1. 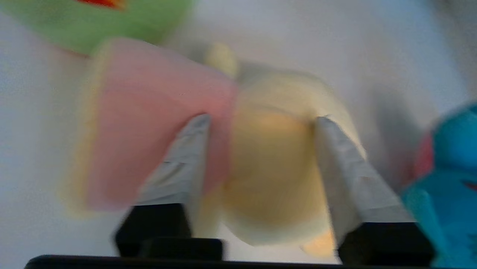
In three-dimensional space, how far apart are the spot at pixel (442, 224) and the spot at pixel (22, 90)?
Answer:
About 30.2 cm, straight-line.
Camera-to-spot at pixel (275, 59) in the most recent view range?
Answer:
The camera is 25.9 cm from the spot at pixel (275, 59) in the most recent view.
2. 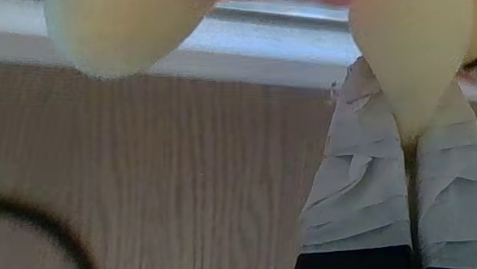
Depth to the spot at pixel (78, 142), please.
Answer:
Somewhere near 35.2 cm.
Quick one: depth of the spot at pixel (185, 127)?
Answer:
Maybe 35.0 cm.
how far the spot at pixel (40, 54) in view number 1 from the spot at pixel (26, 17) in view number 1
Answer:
That's roughly 3.0 cm.
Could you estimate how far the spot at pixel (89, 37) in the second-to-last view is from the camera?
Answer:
It's about 18.3 cm away.
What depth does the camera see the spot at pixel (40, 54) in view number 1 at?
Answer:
Looks like 17.6 cm.
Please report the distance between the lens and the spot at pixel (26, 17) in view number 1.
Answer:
Estimated at 17.8 cm.
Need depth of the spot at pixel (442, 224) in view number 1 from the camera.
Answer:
Estimated at 16.5 cm.
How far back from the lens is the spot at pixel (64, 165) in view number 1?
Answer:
16.0 cm, roughly.
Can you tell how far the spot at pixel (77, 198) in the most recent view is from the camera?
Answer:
It's roughly 35.5 cm from the lens.
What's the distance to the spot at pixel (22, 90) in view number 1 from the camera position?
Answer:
Estimated at 16.5 cm.
